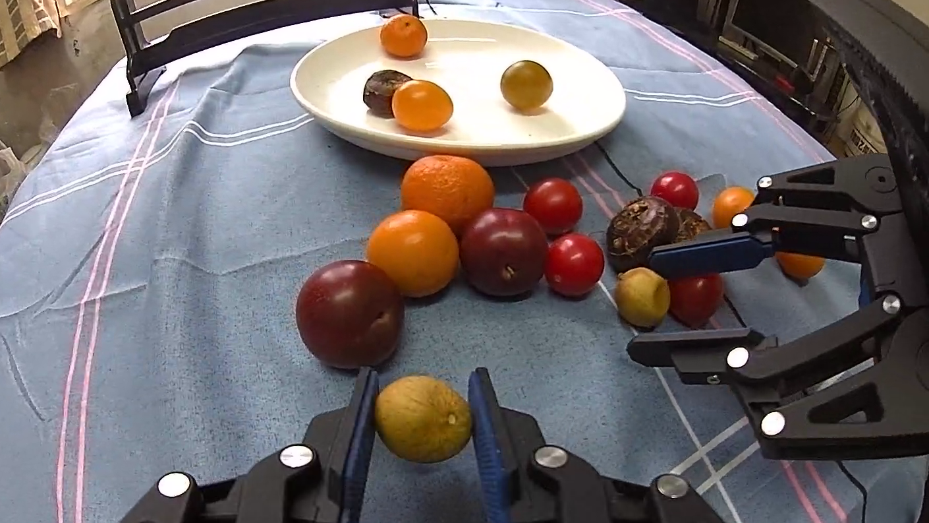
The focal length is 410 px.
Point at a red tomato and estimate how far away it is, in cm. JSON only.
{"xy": [576, 256], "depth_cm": 16.6}
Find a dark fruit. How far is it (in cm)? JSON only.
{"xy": [348, 307], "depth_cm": 13.9}
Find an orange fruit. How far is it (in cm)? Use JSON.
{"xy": [414, 247], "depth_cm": 16.1}
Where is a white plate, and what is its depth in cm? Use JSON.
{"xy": [466, 57], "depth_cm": 34.5}
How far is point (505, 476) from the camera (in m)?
0.07
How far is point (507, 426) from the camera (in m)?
0.09
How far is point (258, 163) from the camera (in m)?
0.25
